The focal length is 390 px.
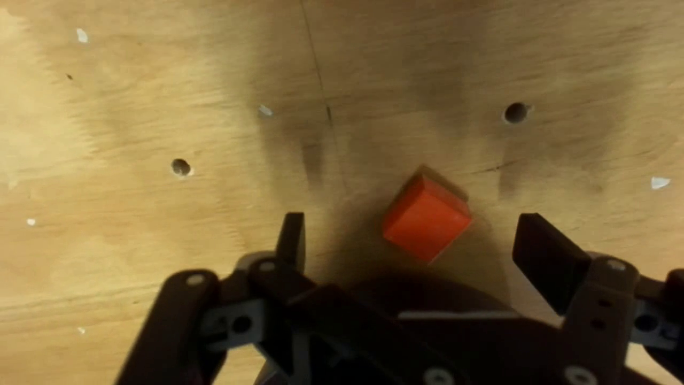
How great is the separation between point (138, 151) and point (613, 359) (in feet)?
0.658

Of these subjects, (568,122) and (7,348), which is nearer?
(568,122)

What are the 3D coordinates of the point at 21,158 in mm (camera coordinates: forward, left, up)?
(202, 165, 19)

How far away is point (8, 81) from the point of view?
0.593ft

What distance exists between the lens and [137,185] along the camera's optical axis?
204 mm

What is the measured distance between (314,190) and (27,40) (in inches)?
5.56

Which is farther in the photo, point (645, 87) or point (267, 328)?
point (645, 87)

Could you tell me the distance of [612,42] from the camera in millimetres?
152

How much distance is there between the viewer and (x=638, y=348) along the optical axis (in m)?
0.232

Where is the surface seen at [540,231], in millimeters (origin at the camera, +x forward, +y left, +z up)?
(141, -71, -13)

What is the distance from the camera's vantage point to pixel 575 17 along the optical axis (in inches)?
5.88

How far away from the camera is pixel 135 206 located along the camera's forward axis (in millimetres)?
211

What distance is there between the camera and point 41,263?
23.8 centimetres

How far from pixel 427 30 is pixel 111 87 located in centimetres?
14.1

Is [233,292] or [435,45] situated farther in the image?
[435,45]

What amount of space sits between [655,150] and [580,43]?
62mm

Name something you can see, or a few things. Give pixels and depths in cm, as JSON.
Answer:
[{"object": "loose red block", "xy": [427, 222], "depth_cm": 18.1}]

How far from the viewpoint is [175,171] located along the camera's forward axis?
198mm
